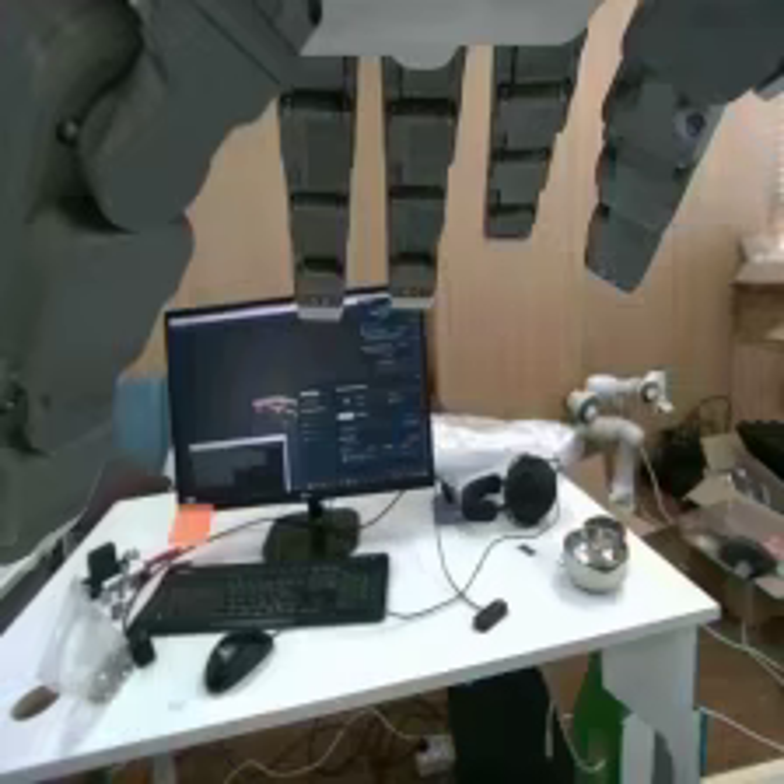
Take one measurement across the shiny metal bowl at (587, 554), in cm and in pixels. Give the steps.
True size ≈ 11.4 cm
Edge pixels: (561, 554), (628, 554)
Apparent size = 628 − 561 = 67 px
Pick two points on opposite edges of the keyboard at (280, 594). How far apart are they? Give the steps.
True size ≈ 43.8 cm
Edge pixels: (147, 604), (388, 587)
Apparent size = √((388 − 147)² + (604 − 587)²) = 242 px
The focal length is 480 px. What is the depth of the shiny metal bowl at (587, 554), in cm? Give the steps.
Distance from the camera = focal length × true size / apparent size = 480 × 11.4 / 67 = 81.7 cm
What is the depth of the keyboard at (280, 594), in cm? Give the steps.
Distance from the camera = focal length × true size / apparent size = 480 × 43.8 / 242 = 86.9 cm
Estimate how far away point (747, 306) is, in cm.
294.2
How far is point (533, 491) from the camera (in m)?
1.008
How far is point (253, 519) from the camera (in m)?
1.137
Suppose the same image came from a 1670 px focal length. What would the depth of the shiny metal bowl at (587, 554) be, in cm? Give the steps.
Distance from the camera = focal length × true size / apparent size = 1670 × 11.4 / 67 = 284.1 cm
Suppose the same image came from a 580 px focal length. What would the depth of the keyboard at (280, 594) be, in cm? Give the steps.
Distance from the camera = focal length × true size / apparent size = 580 × 43.8 / 242 = 105.0 cm
